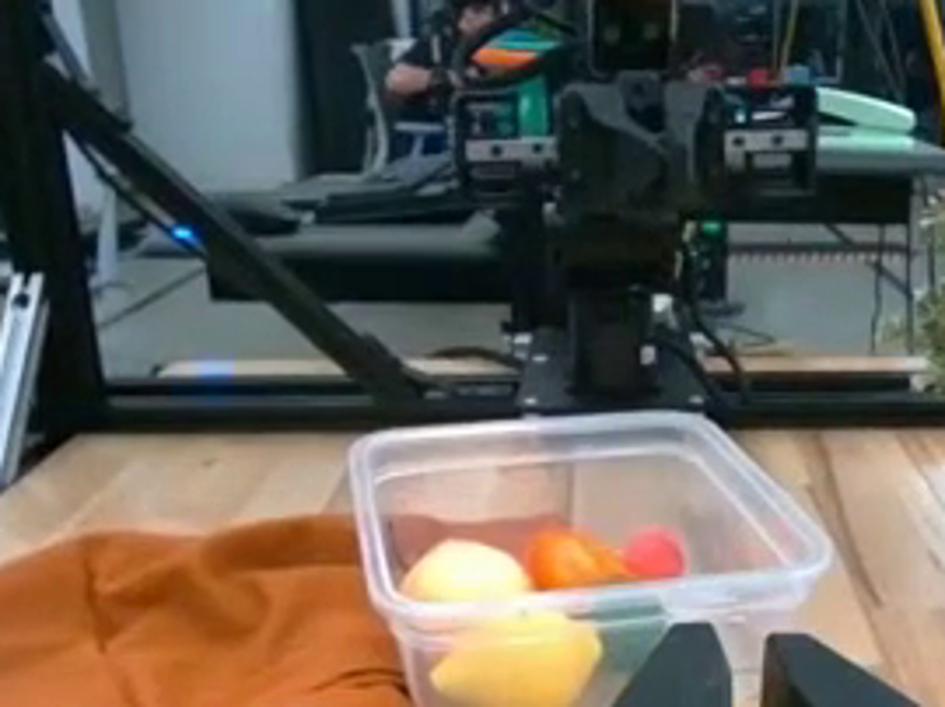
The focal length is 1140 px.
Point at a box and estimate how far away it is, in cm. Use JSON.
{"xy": [600, 474], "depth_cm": 53.9}
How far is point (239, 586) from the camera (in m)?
0.488
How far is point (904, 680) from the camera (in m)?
0.458
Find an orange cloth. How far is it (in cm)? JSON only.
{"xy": [134, 670], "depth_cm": 43.4}
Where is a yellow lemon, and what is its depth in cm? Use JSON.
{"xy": [516, 670], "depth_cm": 39.2}
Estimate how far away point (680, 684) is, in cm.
9.2
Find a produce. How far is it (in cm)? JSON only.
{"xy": [467, 565], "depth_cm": 43.8}
